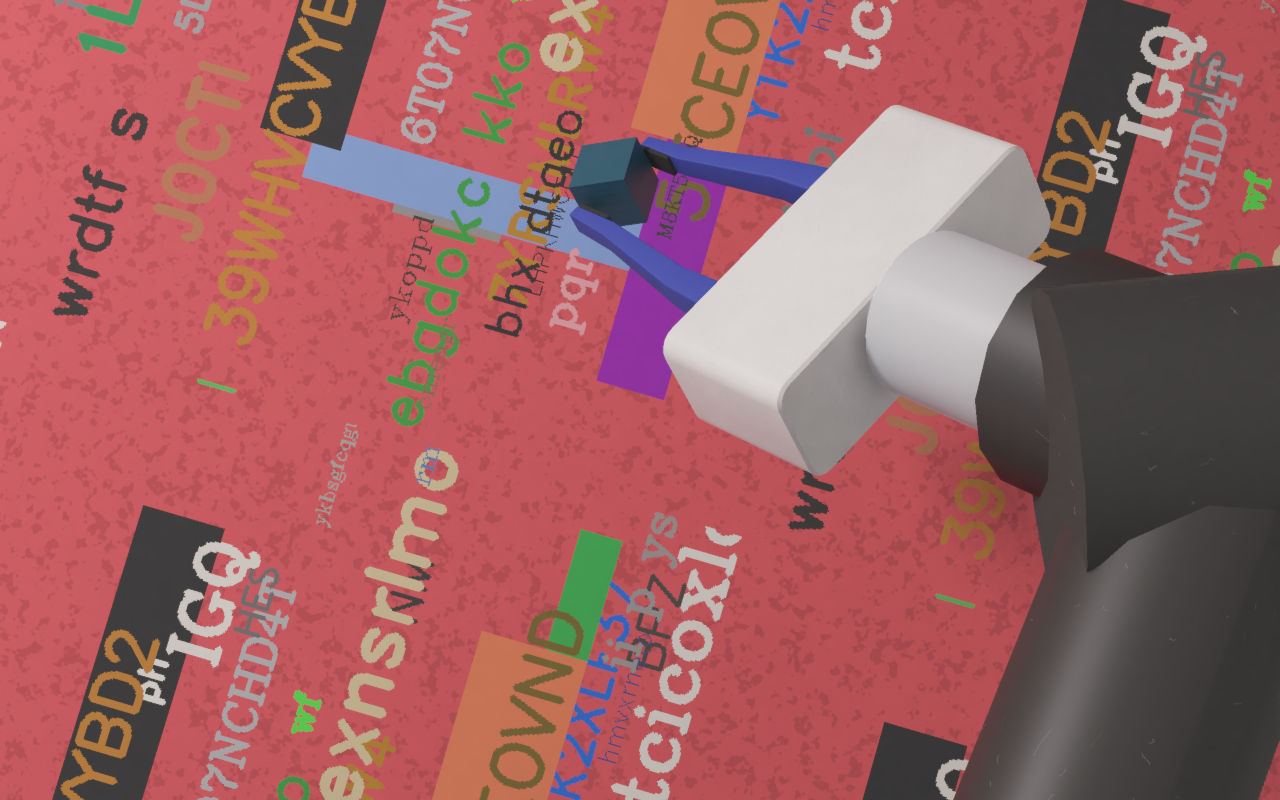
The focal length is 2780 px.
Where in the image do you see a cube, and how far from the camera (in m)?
[615,180], 0.998 m

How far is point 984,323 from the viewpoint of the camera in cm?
85.5

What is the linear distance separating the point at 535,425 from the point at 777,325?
28.5 cm

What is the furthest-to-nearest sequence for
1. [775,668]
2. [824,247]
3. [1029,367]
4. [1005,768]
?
[775,668] > [824,247] > [1029,367] > [1005,768]

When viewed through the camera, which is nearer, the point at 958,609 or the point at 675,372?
the point at 675,372

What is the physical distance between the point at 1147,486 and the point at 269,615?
495 millimetres

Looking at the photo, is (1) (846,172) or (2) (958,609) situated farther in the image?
(2) (958,609)

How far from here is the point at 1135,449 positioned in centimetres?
76.7

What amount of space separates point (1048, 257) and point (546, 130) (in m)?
0.219

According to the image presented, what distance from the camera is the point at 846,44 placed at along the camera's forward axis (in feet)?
3.876

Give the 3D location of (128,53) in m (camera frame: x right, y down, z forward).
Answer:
(-0.217, -0.147, 1.182)

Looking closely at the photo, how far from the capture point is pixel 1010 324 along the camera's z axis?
32.89 inches

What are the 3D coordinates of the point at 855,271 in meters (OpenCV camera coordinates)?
(0.070, -0.042, 0.900)

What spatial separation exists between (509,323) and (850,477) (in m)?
0.157

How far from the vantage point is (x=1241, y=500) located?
2.522ft

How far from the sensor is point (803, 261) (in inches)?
35.95

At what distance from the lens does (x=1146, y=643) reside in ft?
2.479

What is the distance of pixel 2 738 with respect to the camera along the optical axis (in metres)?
1.153
